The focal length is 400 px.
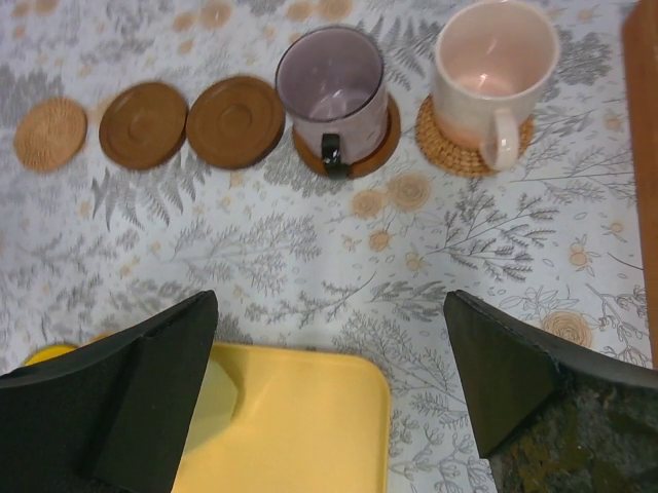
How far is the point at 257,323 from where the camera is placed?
0.381 metres

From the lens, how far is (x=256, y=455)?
13.79 inches

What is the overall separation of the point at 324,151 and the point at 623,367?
0.860ft

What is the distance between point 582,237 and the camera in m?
0.343

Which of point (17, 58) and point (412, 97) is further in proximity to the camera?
point (17, 58)

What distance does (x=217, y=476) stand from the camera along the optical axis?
353mm

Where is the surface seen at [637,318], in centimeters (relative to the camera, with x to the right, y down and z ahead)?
(24.6, 5.5, 32.1)

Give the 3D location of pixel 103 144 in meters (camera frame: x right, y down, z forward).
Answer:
(-0.260, -0.121, 0.452)

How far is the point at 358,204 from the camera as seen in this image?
389 mm

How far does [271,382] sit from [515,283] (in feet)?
0.759

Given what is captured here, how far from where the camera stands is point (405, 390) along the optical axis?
0.343 metres

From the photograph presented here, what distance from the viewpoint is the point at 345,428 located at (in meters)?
0.342

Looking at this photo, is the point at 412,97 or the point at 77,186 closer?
the point at 412,97

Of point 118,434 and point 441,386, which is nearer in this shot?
point 118,434

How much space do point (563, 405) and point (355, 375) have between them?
288 millimetres

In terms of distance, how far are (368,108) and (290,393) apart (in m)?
0.251

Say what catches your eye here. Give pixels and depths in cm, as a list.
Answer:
- pink cup (494, 67): 35.2 cm
- brown coaster (382, 150): 38.5 cm
- grey-purple cup (331, 83): 37.7 cm
- tan coaster (444, 153): 37.7 cm

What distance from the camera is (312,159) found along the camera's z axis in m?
0.397
